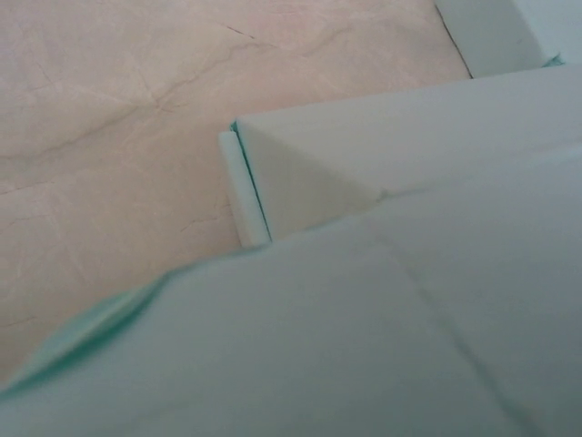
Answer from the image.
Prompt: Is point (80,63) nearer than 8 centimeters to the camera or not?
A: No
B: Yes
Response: A

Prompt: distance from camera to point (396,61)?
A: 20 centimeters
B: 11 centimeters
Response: A

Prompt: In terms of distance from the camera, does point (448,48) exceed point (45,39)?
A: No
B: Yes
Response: B

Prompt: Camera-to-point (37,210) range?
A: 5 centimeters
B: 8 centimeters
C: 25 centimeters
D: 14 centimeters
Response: D

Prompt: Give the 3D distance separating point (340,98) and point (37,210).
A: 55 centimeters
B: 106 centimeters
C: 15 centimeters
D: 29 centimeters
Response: C

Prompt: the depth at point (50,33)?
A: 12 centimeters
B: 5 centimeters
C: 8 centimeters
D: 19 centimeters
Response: D

